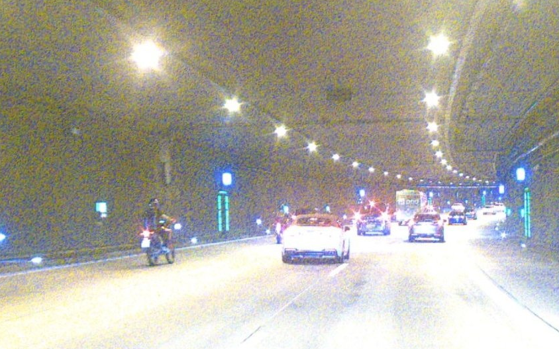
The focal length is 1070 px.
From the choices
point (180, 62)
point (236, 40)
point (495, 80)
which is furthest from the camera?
point (495, 80)

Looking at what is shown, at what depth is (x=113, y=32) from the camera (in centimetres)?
2239

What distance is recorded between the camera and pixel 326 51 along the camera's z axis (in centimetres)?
2530

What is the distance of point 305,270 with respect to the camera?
2717 centimetres

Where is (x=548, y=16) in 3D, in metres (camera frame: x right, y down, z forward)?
(5.34, -3.02, 20.96)

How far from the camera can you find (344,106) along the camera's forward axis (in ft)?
127

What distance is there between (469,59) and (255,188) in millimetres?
41115

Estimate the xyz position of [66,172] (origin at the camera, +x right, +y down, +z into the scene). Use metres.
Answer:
(-6.52, -0.04, 34.04)

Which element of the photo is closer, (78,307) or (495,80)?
(78,307)

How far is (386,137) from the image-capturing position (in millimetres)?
54739

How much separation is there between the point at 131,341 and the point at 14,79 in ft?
56.6

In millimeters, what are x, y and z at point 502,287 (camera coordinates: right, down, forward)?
(4534, 2202, 21443)

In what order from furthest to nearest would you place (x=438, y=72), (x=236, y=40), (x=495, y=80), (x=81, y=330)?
1. (x=495, y=80)
2. (x=438, y=72)
3. (x=236, y=40)
4. (x=81, y=330)

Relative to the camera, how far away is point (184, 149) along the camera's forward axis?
49.9 metres

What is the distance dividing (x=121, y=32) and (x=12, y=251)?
9.41 metres

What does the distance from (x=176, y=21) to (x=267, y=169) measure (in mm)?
50519

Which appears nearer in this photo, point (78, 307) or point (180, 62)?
point (78, 307)

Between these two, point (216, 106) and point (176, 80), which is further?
point (216, 106)

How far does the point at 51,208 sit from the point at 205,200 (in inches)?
843

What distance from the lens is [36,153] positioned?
3157cm

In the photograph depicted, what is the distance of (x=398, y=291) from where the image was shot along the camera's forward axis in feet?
66.6

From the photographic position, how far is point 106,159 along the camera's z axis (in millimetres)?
38365

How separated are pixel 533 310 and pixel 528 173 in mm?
37748
